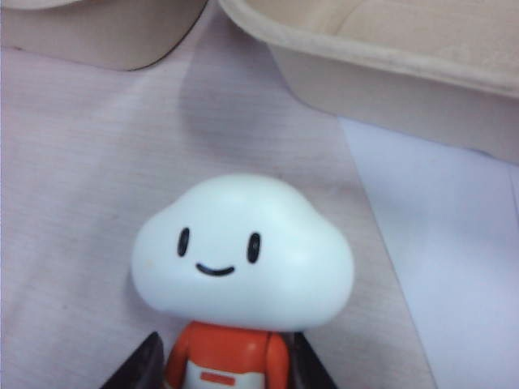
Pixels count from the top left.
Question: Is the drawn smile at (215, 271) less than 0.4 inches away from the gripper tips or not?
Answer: No

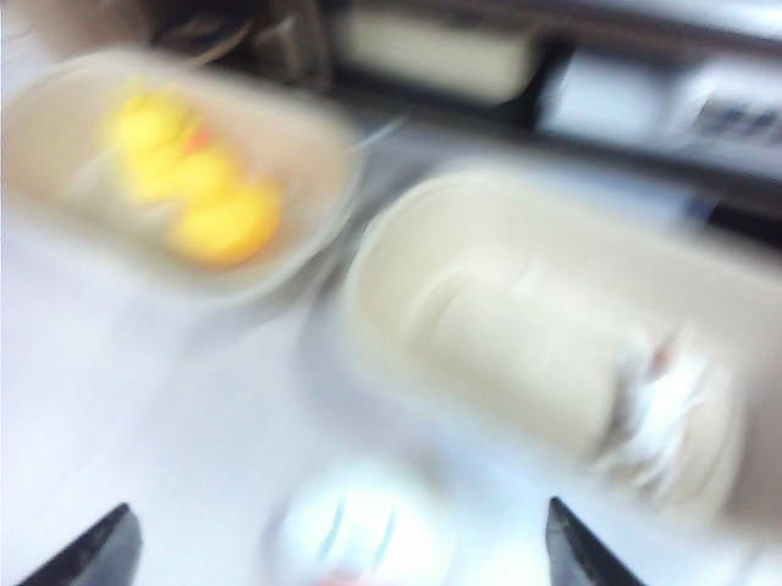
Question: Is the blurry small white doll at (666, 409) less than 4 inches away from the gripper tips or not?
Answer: No

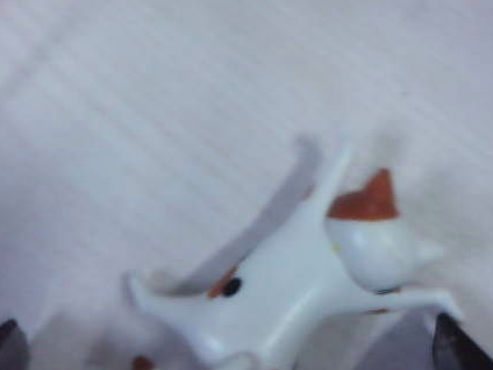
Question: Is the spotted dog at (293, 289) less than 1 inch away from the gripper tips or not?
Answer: Yes

